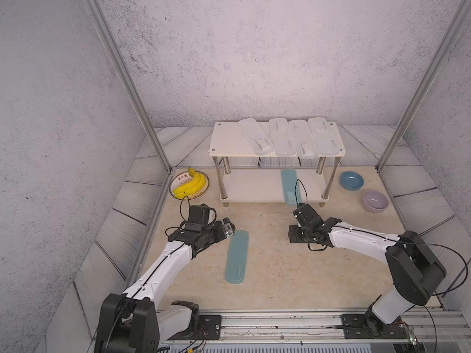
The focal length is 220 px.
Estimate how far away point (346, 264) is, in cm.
89.5
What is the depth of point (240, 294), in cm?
82.2
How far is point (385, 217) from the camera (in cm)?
103.8
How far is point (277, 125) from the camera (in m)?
0.889
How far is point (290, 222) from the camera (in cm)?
102.0
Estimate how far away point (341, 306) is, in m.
0.792
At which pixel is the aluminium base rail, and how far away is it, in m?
(242, 328), 0.759 m
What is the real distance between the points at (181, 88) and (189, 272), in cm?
75.0
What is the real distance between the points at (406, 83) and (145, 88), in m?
1.082
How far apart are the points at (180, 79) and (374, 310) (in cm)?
105.6
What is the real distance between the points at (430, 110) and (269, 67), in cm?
66.9
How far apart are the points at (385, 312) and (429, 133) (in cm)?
72.2
